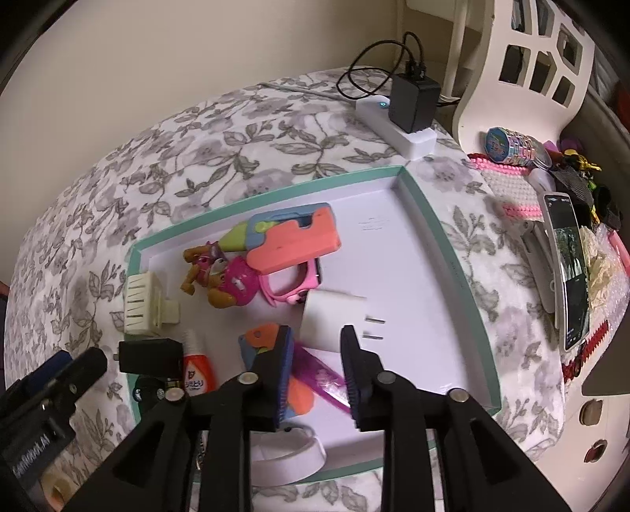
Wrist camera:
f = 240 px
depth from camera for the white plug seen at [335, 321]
roughly 15.7 cm

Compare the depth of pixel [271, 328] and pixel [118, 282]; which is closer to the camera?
pixel [271, 328]

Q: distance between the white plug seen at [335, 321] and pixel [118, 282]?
roughly 26.2 cm

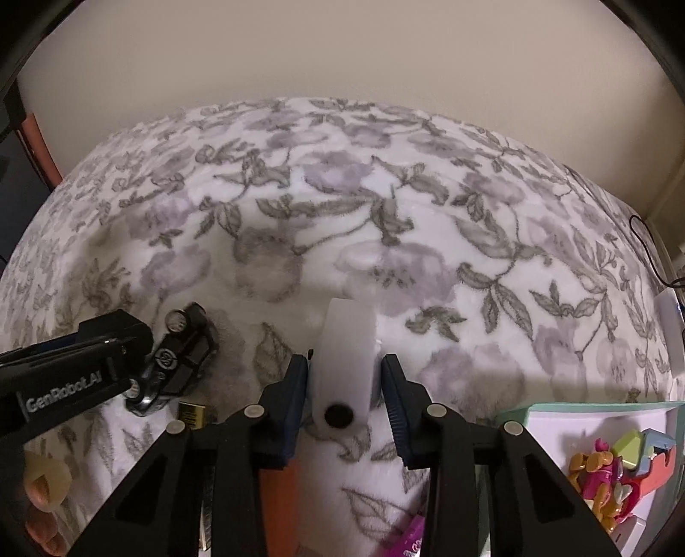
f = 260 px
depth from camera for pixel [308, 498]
roughly 9.9 cm

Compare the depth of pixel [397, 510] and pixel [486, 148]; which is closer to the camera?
pixel [397, 510]

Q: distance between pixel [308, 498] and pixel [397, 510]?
roughly 4.4 cm

